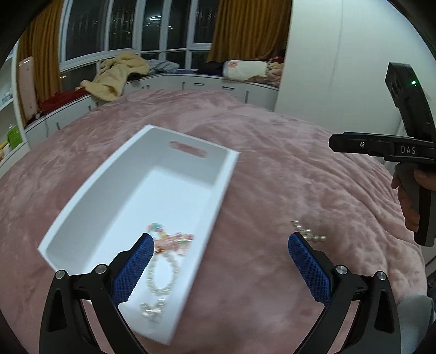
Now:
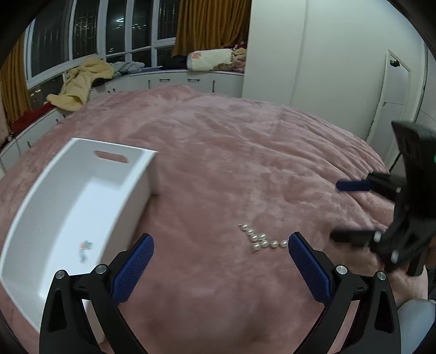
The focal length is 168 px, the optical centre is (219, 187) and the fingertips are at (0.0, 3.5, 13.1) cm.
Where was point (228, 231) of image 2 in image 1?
[283, 225]
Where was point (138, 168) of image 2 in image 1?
[228, 164]
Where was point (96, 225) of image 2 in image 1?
[166, 210]
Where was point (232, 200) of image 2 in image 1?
[284, 201]
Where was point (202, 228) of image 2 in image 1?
[264, 220]
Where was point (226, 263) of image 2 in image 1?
[282, 249]
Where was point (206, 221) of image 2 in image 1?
[267, 215]
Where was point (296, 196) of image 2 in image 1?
[330, 204]
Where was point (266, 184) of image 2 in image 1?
[308, 192]
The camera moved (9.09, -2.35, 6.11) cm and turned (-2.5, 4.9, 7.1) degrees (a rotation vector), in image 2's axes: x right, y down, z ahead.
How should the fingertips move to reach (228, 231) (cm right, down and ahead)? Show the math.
Same point in image 1: (283, 225)
Lens distortion: too large to triangulate
Depth by eye ~ 25.3 cm
Right of the camera ~ 1.4 cm
Down from the camera ~ 6.8 cm
Offset = (right, down, depth) - fingertips = (1.4, 6.8, 25.3) - (0.0, 3.5, 13.1) = (1.4, 3.3, 12.2) cm
If I closed now, would that point be between the fingertips? no
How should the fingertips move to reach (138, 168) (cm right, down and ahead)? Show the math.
Same point in image 1: (228, 164)
Lens distortion: too large to triangulate
Depth by eye ~ 19.6 cm
Right of the camera ~ -10.5 cm
Down from the camera ~ -2.5 cm
Offset = (right, down, depth) - fingertips = (-10.5, -2.5, 19.6) - (0.0, 3.5, 13.1) = (-10.5, -6.0, 6.5) cm
If I closed now, would that point be between the fingertips? no
